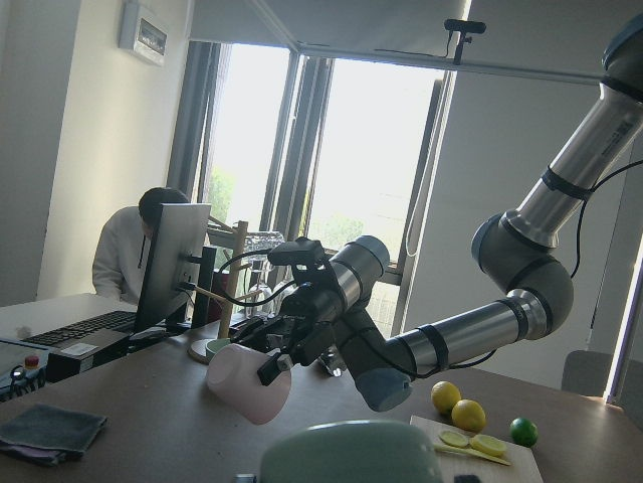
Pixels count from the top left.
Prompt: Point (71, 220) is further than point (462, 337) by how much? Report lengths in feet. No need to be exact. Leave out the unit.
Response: 6

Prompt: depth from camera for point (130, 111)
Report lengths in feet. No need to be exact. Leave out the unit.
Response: 9

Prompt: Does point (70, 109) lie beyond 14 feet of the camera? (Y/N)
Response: N

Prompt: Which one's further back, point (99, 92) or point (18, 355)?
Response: point (99, 92)

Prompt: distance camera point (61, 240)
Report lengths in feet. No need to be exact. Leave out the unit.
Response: 8

